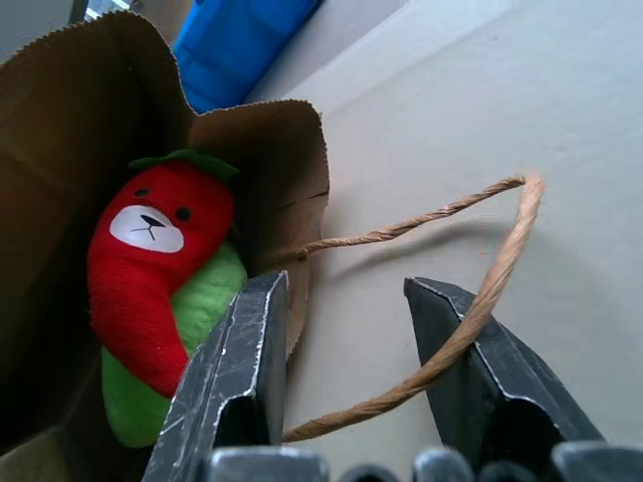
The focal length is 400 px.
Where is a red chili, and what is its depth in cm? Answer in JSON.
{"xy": [147, 266], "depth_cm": 14.7}
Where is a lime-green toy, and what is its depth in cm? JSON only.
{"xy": [209, 295], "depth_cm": 16.2}
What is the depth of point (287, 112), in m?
0.166
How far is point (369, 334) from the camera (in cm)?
13.4
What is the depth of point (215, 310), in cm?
16.1
